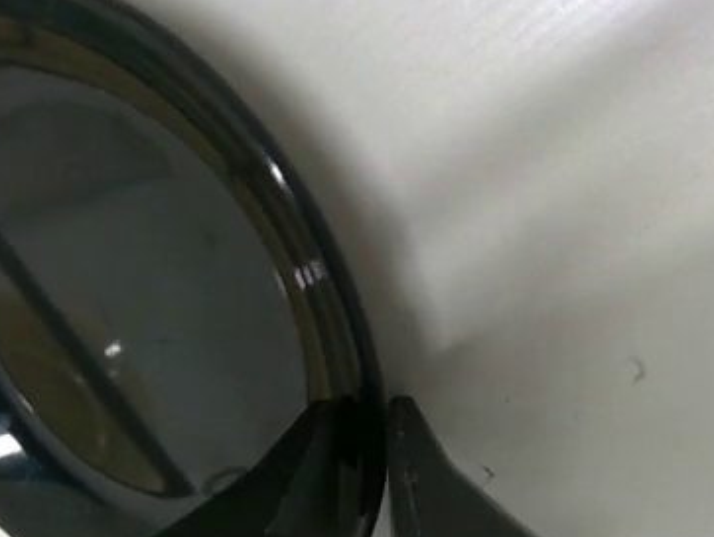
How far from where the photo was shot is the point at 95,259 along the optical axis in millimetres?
169

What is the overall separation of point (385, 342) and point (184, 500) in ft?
0.236

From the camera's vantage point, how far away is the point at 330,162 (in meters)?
0.138

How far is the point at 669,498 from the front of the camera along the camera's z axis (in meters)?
0.127

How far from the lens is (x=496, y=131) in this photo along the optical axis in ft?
0.396

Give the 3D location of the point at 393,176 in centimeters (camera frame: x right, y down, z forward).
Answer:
(0.6, -1.5, 13.3)

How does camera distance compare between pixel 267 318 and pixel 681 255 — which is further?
pixel 267 318

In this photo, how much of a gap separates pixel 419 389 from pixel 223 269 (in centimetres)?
4.4

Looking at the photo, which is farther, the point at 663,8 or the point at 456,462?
the point at 456,462

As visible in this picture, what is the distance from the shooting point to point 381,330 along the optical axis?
0.477 ft

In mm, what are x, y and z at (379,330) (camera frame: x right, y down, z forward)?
(4, 12, 146)

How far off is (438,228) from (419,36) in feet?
0.101

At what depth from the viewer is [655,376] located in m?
0.121

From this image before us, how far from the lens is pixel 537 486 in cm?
14.0

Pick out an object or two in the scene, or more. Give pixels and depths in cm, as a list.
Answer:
- black plate [54, 269]: 17.7 cm

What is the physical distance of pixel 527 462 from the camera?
0.139 meters

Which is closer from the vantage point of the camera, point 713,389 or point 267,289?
point 713,389
